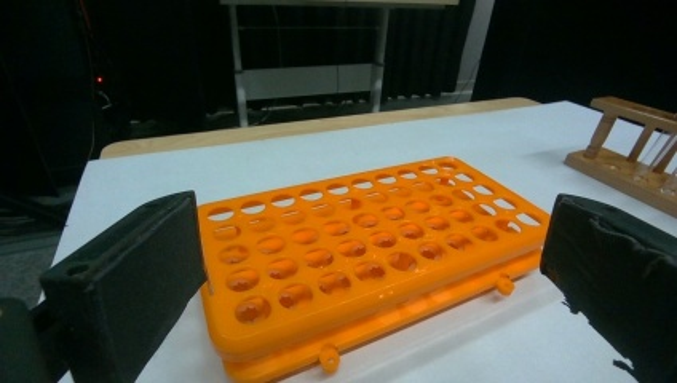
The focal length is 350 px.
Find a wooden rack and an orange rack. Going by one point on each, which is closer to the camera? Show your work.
Wooden rack: pixel (636, 177), depth: about 38.8 cm
Orange rack: pixel (347, 254), depth: about 22.4 cm
Depths: 22.4 < 38.8
Closer to the camera: orange rack
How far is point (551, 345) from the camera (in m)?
0.219
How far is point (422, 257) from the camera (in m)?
0.212
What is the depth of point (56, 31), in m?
1.093
